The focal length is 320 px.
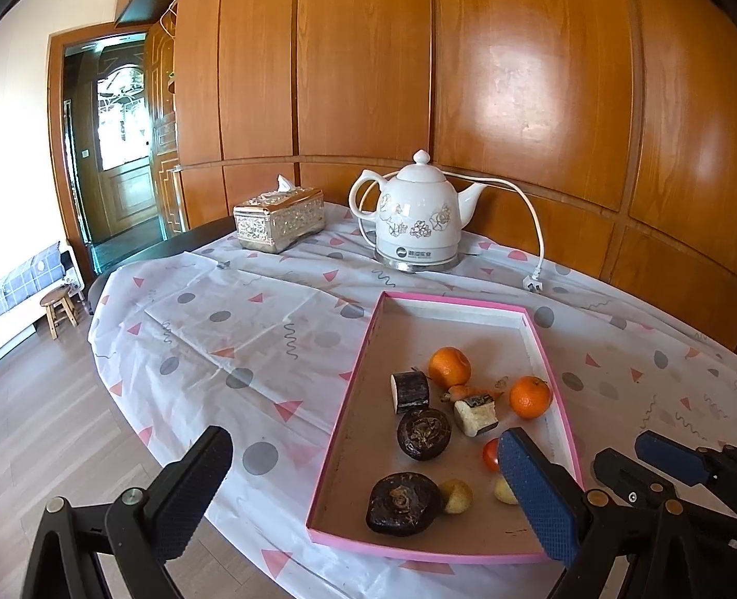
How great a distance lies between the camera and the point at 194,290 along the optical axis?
477 mm

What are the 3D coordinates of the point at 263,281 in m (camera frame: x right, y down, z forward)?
(-0.168, -0.031, 0.494)

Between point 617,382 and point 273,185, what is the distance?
928mm

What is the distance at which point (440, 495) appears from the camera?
17.4 centimetres

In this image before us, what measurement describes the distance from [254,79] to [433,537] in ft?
3.485

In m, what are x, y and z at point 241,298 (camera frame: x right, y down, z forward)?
(-0.192, -0.005, 0.456)

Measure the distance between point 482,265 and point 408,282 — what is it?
0.174 m

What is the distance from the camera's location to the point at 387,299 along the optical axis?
401 mm

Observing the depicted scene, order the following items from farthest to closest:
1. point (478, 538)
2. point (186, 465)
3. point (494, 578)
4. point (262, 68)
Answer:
point (262, 68) > point (478, 538) > point (494, 578) > point (186, 465)

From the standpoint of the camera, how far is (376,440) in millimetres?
240

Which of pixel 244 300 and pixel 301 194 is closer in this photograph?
pixel 244 300

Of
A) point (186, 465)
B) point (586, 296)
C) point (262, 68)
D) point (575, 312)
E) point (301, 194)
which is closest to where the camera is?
point (186, 465)

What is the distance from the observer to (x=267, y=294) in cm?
46.0

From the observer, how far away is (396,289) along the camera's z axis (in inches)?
17.90

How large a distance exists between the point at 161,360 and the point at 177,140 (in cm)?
123.7

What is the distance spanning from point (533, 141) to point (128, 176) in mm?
4395

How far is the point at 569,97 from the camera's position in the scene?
1.270 feet

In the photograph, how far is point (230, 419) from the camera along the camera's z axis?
0.837 feet

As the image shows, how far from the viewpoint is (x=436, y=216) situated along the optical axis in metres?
0.484

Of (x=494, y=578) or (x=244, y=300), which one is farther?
(x=244, y=300)

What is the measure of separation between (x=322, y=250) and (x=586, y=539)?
1.944 ft

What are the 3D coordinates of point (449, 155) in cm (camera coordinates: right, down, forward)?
(15.9, -28.8, 57.3)

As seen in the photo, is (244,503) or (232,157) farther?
(232,157)
